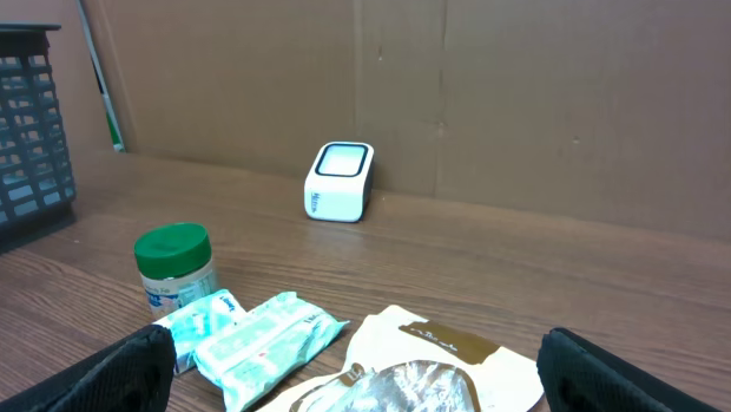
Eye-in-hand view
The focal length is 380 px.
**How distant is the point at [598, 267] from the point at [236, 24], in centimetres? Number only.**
69.2

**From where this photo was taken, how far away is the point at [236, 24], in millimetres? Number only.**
687

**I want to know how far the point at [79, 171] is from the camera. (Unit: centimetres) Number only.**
81.7

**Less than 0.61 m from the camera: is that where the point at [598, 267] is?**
Yep.

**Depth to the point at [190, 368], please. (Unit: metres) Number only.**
0.328

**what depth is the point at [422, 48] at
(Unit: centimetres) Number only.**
57.4

